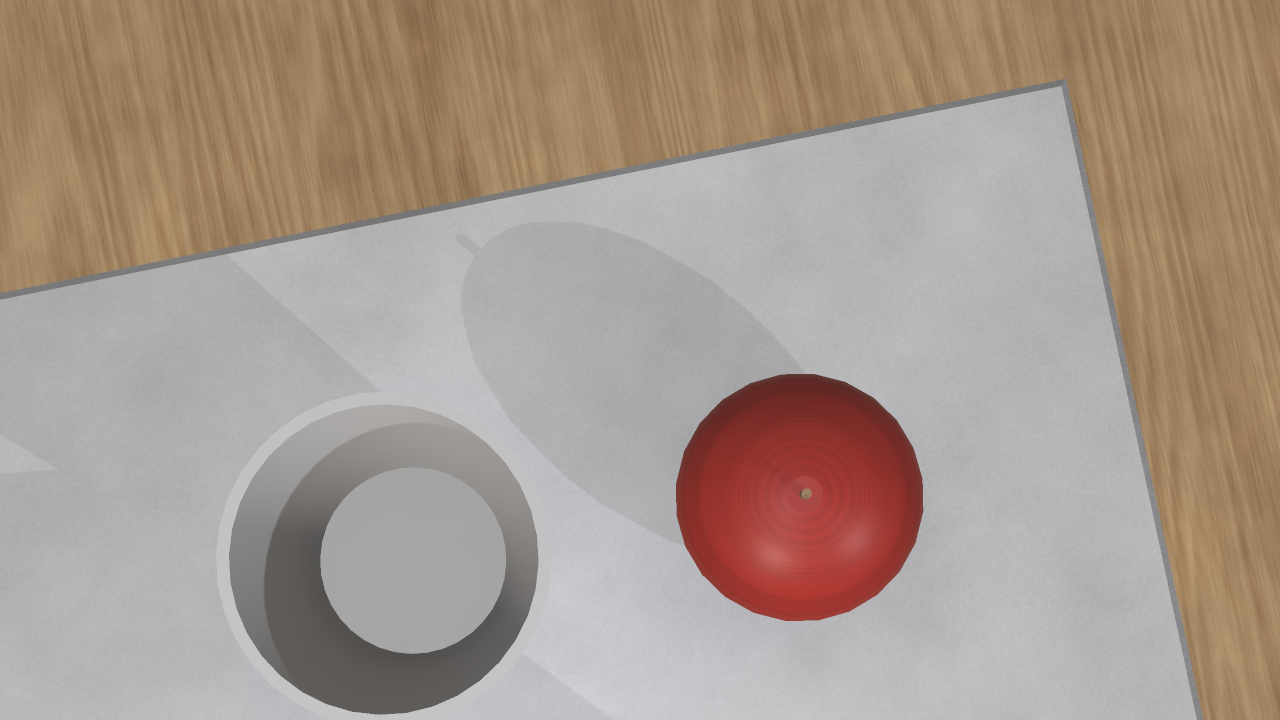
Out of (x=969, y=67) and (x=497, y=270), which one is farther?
(x=969, y=67)

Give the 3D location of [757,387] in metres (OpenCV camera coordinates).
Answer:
(0.029, 0.007, 0.758)

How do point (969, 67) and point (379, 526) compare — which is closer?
point (379, 526)

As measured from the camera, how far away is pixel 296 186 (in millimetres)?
1633

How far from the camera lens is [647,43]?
5.374ft

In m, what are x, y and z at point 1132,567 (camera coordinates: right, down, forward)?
(0.129, 0.054, 0.795)

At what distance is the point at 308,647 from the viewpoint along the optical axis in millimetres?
743

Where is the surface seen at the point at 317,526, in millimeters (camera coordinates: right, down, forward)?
(-83, 43, 783)

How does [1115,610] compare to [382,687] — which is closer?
[382,687]

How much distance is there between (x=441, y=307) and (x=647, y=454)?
0.067 metres

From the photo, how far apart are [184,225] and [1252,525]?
0.593 meters

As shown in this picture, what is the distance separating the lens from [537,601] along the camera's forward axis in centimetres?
70.4

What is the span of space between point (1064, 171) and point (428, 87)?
870 millimetres

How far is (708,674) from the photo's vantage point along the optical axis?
79.3 cm

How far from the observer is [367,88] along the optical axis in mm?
1637

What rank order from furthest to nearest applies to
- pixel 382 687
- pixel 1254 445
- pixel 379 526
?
pixel 1254 445, pixel 379 526, pixel 382 687

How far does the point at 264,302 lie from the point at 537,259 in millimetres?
73

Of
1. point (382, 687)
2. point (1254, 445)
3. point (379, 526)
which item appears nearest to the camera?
point (382, 687)

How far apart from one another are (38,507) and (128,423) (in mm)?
32

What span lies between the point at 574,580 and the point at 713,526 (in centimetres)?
6.2

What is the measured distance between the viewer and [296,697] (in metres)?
0.702

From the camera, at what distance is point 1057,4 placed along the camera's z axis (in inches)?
64.51

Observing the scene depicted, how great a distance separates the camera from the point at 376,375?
0.799 m
